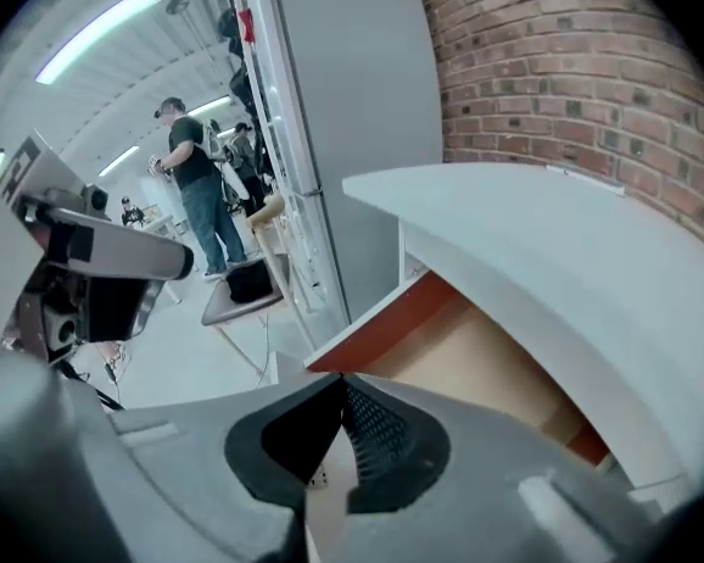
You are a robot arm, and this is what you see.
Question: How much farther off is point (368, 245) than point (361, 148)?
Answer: ~20 cm.

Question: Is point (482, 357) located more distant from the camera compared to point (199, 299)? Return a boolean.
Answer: False

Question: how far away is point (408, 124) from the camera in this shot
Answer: ~49 cm.

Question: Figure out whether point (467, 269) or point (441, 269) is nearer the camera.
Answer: Point (467, 269).

